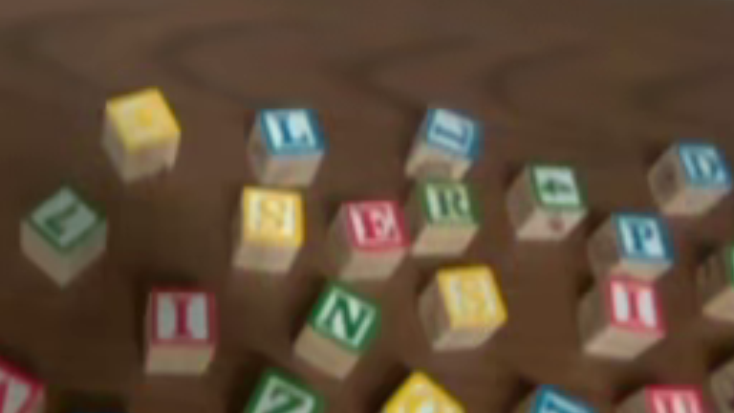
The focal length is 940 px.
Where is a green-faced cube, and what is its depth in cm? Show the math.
Location: (61, 230)
Endpoints: (35, 207), (90, 262)
Apparent size = √((90 − 35)² + (262 − 207)²) = 78 px
Physical size ≈ 3.7 cm
Distance = focal length × physical size ÷ apparent size = 940 × 3.7 ÷ 78 = 44.6 cm
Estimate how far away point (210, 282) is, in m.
0.474
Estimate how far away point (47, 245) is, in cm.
43.6
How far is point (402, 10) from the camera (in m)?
0.596
